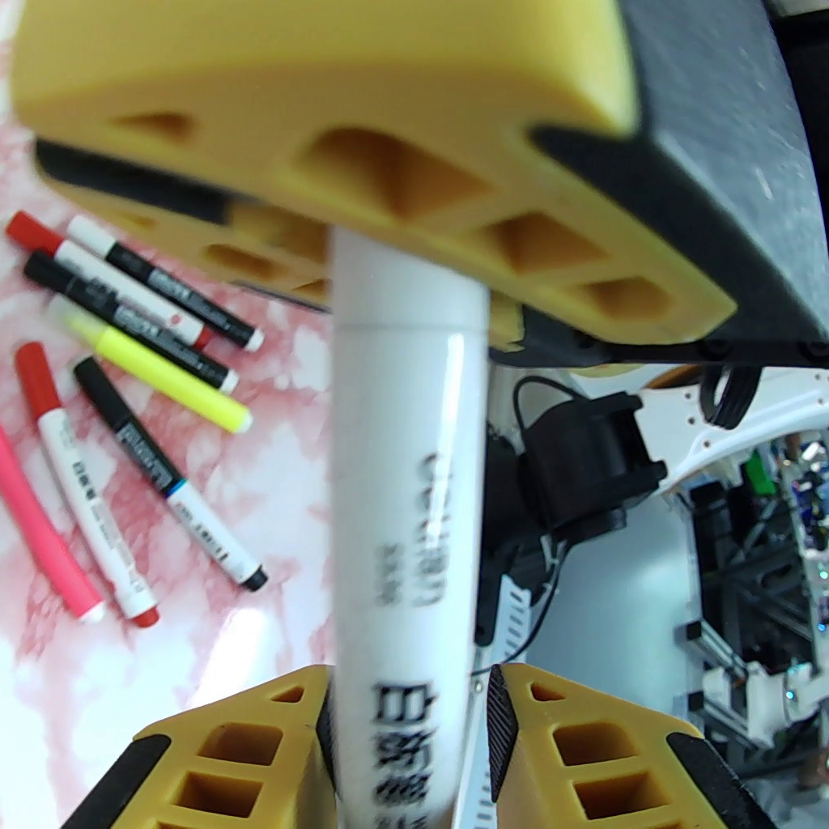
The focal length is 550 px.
Input: Rebuilding this photo as paper cutout layers, should the yellow pen at pixel x=162, y=381 be placed in front of the cap at pixel x=407, y=285?
a: no
b: yes
Output: a: no
Input: Would the NumPy slice img[:, img.shape[1] // 2:] include the yellow pen at pixel x=162, y=381?
a: yes
b: no
Output: b: no
Input: Once the picture is given a quarter turn to the left, is the yellow pen at pixel x=162, y=381 positioned lower or higher than the cap at pixel x=407, y=285?
a: lower
b: higher
Output: a: lower
Input: If the image were flipped horizontally, which would be further left, the cap at pixel x=407, y=285 or the pink pen at pixel x=23, y=502?
a: the cap
b: the pink pen
Output: a: the cap
Input: Before grasping, the arm should get the pink pen at pixel x=23, y=502 into the image centre. Should the camera yaw left or right?
a: right
b: left
Output: b: left
